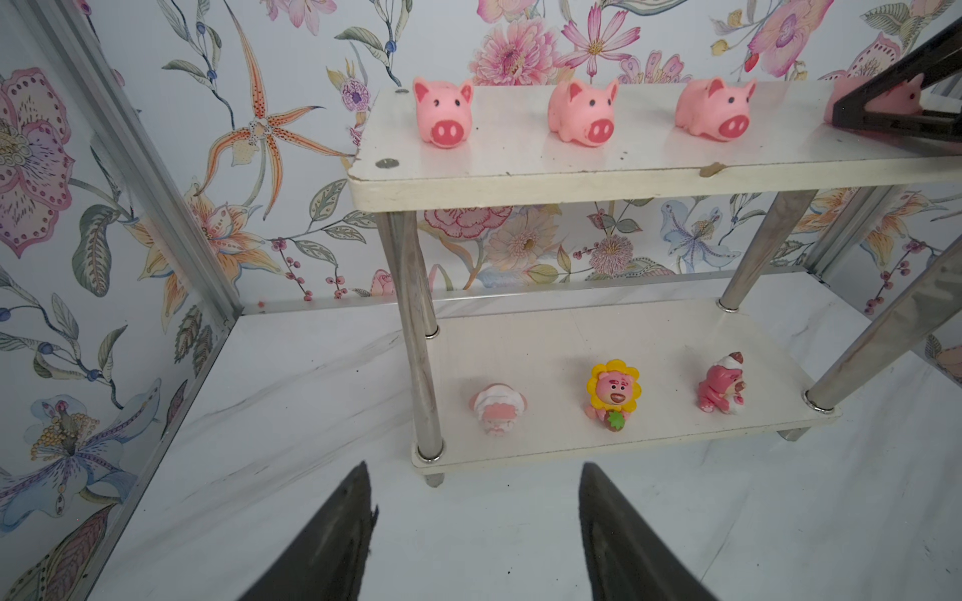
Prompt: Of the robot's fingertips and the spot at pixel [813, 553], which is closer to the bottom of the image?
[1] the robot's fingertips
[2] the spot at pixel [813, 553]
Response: 2

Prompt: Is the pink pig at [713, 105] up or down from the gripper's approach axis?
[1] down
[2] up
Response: 2

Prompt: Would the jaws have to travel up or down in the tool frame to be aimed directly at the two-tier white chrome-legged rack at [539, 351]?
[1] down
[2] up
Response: 1

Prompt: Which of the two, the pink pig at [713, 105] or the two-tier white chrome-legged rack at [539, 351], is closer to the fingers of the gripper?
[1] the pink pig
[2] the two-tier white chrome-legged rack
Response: 1

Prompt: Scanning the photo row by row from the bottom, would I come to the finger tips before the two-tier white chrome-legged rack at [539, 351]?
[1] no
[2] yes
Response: 2

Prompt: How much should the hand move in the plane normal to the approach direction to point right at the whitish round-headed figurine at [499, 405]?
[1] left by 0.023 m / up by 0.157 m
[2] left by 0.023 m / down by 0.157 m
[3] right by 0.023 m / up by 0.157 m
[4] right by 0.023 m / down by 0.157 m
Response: 4

